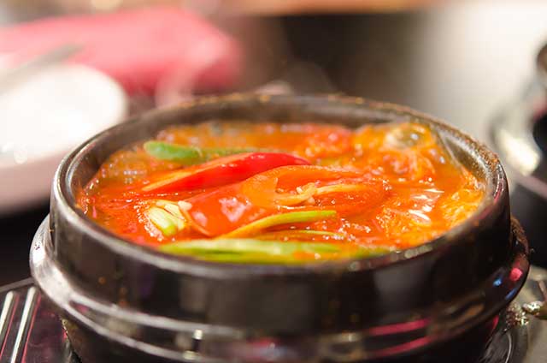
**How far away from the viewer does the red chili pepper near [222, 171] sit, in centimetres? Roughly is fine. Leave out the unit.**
41

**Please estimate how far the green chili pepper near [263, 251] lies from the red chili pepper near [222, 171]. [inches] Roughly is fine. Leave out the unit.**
3

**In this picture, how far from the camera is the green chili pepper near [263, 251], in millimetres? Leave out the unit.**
349

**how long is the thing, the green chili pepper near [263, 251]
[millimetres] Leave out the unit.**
74

